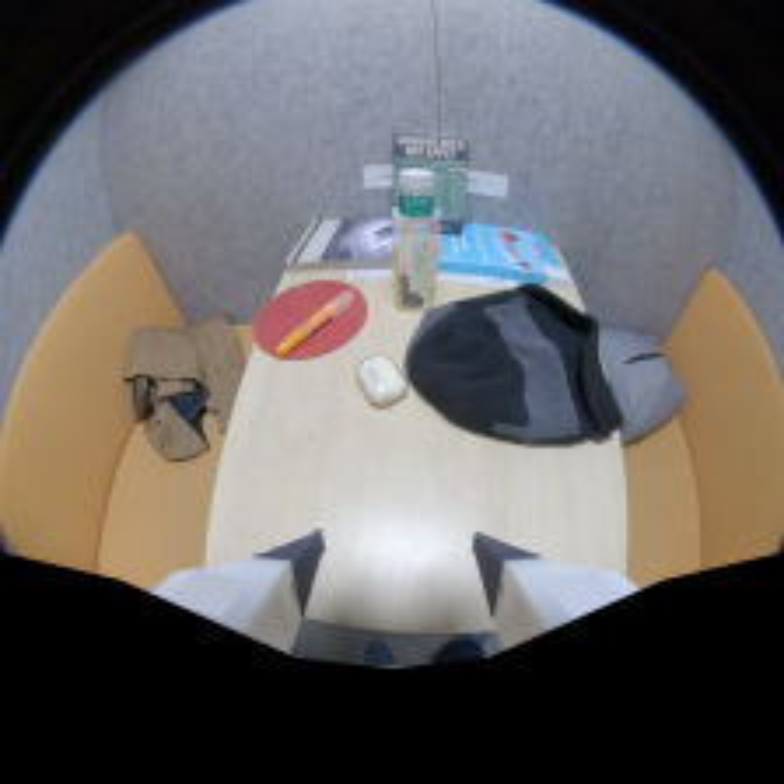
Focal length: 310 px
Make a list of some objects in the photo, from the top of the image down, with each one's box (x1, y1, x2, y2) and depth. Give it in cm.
1. clear plastic bottle: [392, 168, 441, 312], 32.9 cm
2. blue magazine: [438, 224, 567, 284], 49.6 cm
3. red round mat: [256, 280, 368, 360], 44.4 cm
4. black and gray cap: [406, 284, 623, 444], 34.5 cm
5. orange marker: [276, 290, 354, 357], 42.0 cm
6. brown jacket: [122, 315, 245, 458], 61.0 cm
7. white earbud case: [357, 357, 406, 406], 33.4 cm

